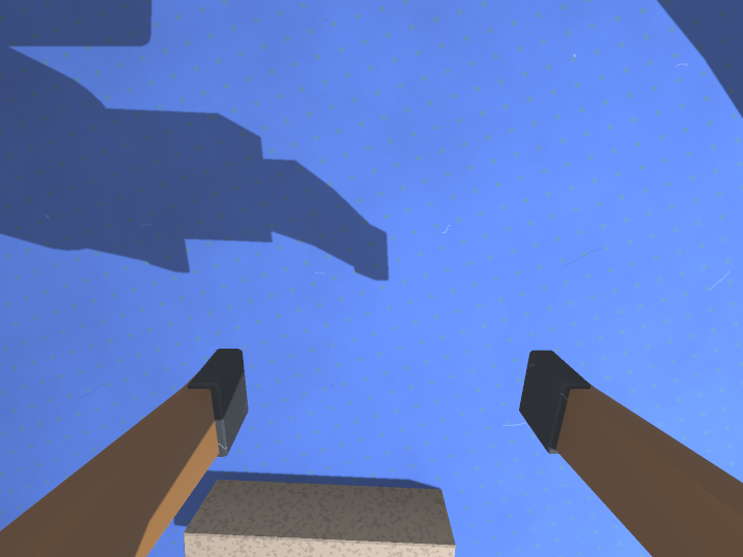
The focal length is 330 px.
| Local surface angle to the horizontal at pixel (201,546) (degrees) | 0 |
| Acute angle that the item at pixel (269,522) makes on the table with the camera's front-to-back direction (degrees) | 87 |
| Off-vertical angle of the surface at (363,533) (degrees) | 0 |
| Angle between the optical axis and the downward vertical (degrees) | 8 |
